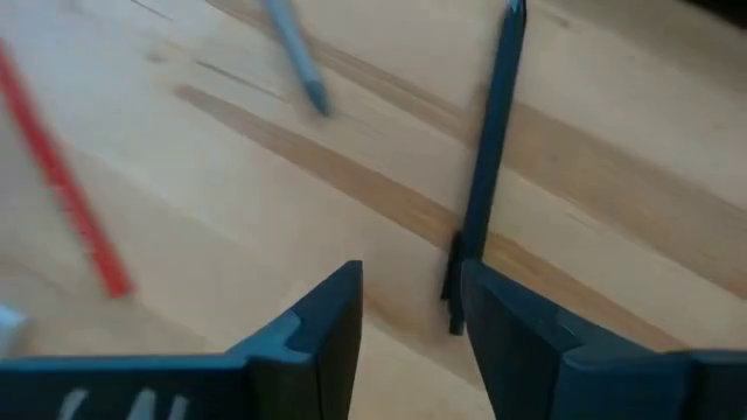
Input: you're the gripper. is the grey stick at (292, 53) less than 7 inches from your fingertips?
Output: Yes
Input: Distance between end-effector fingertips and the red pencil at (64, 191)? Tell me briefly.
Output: I estimate 7 inches.
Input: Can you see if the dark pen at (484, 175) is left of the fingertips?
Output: No
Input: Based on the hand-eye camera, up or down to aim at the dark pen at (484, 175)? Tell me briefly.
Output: In the picture, up.
